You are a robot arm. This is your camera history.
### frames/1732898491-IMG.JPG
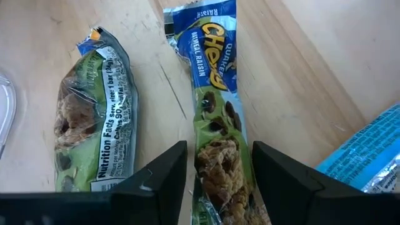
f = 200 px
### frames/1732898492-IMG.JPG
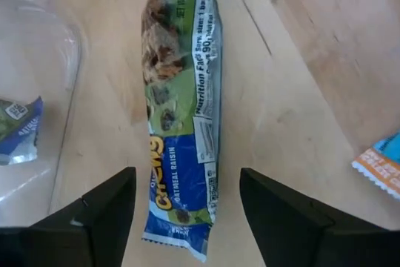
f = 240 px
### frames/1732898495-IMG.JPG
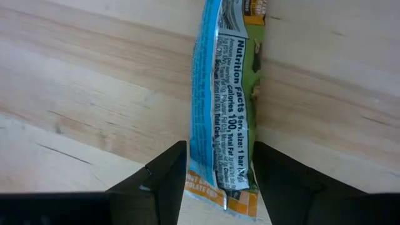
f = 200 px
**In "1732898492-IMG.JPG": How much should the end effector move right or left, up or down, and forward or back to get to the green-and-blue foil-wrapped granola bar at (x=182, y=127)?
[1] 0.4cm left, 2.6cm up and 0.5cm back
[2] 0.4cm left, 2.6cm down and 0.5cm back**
1

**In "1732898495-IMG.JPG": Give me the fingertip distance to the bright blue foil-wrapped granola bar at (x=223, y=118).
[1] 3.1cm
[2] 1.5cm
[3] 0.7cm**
1

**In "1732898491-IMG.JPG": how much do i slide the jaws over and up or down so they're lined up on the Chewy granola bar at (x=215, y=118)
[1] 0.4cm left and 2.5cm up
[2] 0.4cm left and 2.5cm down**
1

